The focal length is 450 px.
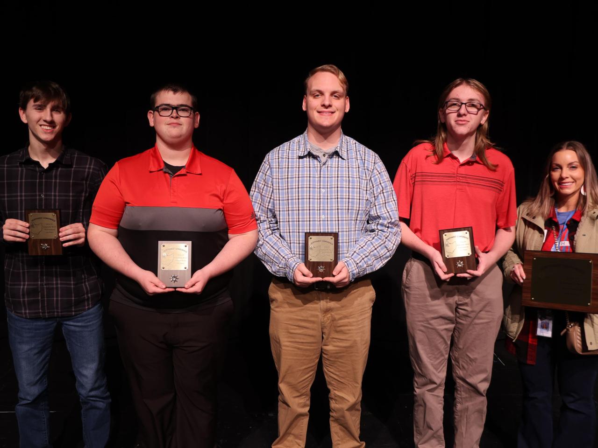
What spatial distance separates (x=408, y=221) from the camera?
2959mm

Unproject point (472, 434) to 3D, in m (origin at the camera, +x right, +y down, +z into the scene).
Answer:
(0.86, 1.05, 2.24)

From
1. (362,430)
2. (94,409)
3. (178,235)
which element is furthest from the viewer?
(362,430)

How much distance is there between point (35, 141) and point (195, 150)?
0.78 m

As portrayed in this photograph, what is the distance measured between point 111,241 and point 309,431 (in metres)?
1.63

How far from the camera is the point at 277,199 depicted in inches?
82.7

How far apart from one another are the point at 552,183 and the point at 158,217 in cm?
184

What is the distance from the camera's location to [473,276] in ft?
7.04

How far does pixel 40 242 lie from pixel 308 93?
137 centimetres

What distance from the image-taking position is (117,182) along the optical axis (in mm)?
1861

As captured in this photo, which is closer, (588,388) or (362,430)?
(588,388)

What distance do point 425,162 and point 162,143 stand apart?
124 cm

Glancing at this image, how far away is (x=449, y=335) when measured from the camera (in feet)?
7.30

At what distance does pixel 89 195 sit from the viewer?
2143 millimetres

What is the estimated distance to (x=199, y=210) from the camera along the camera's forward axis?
185 cm

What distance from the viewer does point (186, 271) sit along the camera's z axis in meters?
1.79

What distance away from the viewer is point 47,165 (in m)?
2.09

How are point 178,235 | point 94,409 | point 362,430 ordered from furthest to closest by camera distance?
point 362,430, point 94,409, point 178,235

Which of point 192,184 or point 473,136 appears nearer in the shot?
point 192,184

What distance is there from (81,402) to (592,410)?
2438mm

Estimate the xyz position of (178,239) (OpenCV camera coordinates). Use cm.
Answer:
(-49, 6, 183)

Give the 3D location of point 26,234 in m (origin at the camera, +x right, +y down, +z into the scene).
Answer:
(-1.20, 0.04, 1.99)
